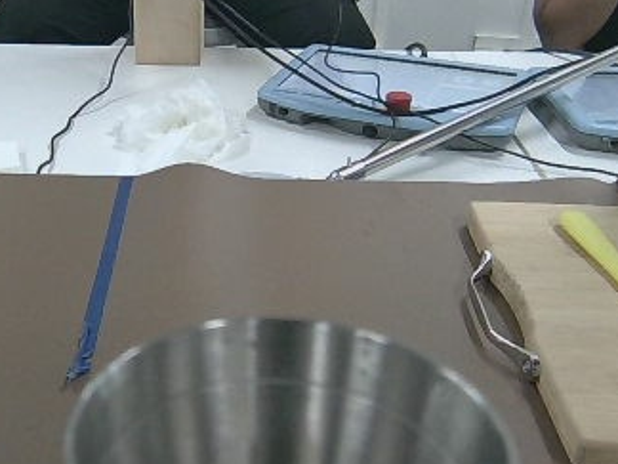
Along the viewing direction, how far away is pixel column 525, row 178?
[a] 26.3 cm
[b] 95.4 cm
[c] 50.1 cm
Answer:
[b]
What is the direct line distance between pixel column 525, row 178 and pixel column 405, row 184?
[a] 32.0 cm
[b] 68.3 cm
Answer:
[a]
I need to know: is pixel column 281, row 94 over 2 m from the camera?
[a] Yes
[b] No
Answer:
[b]
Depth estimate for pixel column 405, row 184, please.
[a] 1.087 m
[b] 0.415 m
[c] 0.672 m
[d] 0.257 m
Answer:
[c]
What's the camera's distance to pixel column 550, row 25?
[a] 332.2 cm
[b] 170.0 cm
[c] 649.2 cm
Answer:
[b]
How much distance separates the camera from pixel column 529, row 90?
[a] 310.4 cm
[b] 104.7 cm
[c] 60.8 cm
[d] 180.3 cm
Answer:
[b]
